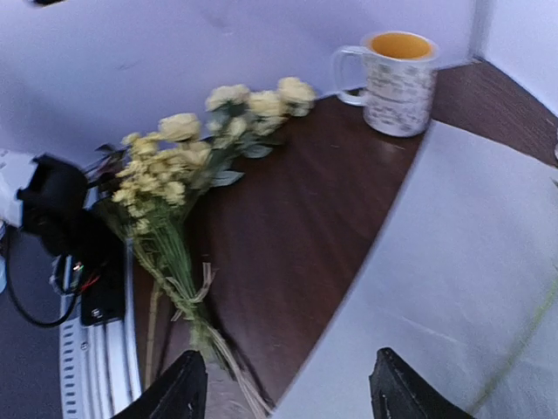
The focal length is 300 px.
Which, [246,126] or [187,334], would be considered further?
[246,126]

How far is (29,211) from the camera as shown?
8.44 inches

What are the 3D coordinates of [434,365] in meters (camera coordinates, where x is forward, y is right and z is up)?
(0.211, 0.133, -0.138)

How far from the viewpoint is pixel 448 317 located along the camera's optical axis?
0.232 m

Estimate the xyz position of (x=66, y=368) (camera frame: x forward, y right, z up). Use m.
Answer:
(0.258, -0.267, -0.198)

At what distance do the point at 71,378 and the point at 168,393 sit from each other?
1.082ft

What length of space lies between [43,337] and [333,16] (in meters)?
0.650

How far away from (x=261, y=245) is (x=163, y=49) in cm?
32.3

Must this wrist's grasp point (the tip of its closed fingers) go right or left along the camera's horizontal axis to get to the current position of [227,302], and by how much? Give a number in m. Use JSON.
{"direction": "left", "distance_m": 0.058}

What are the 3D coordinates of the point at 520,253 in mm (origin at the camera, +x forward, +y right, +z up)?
(245, 255, -49)

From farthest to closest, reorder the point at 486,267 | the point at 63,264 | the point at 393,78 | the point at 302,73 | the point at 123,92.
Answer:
the point at 302,73
the point at 123,92
the point at 63,264
the point at 393,78
the point at 486,267

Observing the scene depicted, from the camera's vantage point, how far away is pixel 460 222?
0.283m

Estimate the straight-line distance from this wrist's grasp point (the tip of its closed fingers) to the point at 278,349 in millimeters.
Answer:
175

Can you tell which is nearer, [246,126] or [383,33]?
[383,33]

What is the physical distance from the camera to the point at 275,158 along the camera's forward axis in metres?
0.388

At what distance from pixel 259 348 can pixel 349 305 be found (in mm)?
93

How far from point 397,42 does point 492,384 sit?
0.400 meters

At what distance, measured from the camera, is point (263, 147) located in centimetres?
40.1

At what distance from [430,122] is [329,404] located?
373mm

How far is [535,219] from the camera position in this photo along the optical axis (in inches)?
10.22

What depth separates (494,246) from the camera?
257 millimetres

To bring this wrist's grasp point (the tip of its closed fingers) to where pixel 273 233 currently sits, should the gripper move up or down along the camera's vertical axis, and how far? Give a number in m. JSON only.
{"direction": "up", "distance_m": 0.026}

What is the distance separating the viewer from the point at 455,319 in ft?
0.753

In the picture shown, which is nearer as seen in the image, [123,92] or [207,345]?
[207,345]

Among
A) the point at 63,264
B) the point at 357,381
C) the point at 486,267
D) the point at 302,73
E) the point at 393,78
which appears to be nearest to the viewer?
the point at 357,381

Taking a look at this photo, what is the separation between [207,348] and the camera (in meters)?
0.255

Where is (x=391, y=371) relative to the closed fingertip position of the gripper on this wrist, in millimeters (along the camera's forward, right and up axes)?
(-16, 31, 5)
